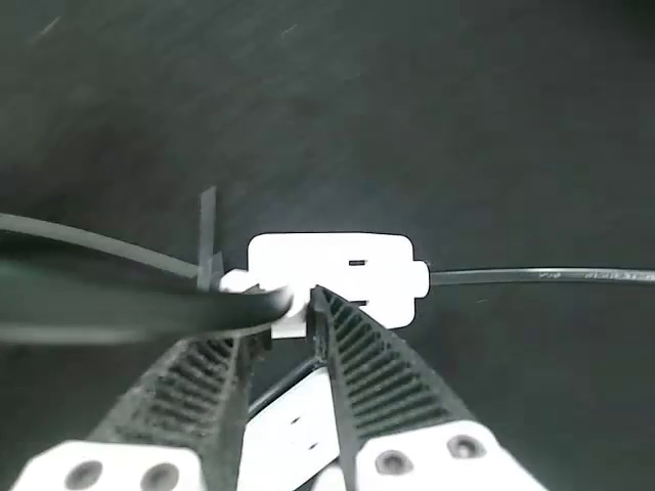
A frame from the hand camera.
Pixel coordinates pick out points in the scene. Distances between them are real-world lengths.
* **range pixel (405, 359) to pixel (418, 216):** 5.7in.
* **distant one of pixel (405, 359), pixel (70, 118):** Pixel (70, 118).
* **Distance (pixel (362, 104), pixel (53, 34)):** 6.3in.
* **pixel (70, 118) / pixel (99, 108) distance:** 0.6in.
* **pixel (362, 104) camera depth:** 9.8in.
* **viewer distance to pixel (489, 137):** 10.1in.
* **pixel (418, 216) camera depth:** 9.3in.
